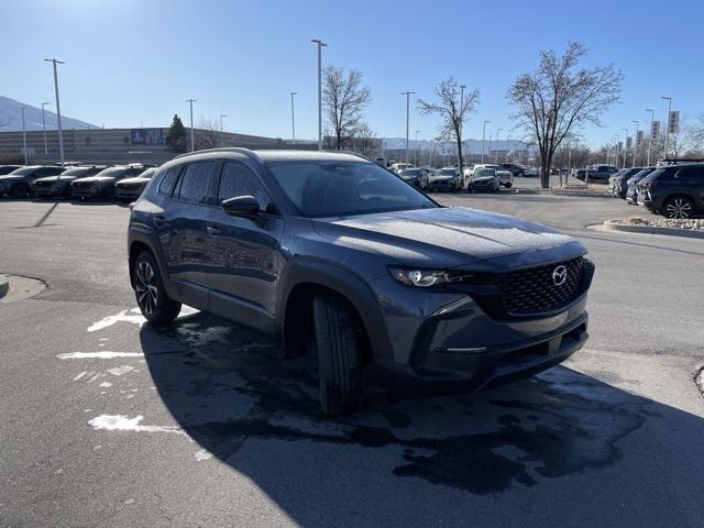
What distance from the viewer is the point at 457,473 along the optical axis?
10.5ft

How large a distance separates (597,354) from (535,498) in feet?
8.37

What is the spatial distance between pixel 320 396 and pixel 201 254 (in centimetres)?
183

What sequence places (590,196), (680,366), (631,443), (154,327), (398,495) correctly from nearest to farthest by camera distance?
(398,495) < (631,443) < (680,366) < (154,327) < (590,196)

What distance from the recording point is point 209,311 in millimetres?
5008

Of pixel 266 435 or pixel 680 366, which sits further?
pixel 680 366

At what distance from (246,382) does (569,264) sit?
2.54 meters

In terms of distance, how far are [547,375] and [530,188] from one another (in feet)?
144

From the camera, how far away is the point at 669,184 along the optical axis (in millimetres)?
17234

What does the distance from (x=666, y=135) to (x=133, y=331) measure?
7525cm

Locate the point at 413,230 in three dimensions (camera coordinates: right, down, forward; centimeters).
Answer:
(39, -22, 373)

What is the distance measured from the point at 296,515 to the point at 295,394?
4.86 feet

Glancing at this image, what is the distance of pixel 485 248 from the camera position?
11.3 ft

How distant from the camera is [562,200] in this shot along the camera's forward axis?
98.6 feet

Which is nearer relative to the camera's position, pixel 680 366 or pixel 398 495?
pixel 398 495

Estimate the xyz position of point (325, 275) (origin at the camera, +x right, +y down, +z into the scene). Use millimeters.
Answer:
(-169, 73, 3635)

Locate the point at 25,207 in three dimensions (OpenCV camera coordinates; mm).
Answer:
(-13131, -2281, 23297)

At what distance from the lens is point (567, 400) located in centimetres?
416

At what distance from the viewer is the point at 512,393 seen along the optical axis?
4305 millimetres

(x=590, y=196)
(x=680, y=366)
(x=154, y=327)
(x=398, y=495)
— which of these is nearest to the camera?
(x=398, y=495)

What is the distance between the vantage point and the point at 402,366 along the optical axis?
3.31m

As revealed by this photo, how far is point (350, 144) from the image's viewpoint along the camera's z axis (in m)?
48.7

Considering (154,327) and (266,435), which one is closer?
(266,435)
